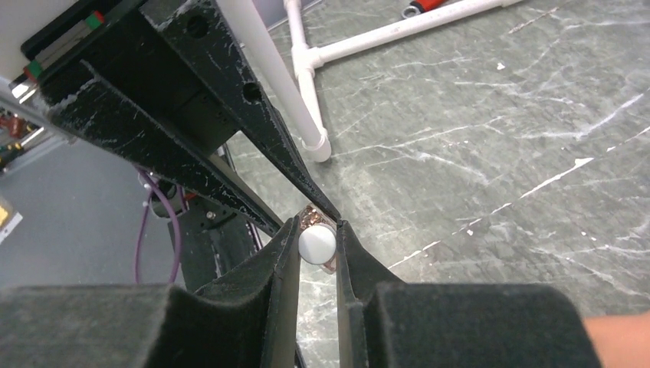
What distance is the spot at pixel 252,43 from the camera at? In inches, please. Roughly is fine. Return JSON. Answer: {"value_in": 12}
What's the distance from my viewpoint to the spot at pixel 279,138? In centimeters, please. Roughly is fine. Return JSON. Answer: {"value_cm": 15}
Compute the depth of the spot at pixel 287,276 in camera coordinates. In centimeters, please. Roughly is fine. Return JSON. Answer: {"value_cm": 9}
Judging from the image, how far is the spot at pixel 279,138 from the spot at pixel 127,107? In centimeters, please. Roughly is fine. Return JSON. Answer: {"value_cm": 6}
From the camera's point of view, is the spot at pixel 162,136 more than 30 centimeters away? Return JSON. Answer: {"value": false}
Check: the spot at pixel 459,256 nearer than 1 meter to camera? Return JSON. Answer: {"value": true}
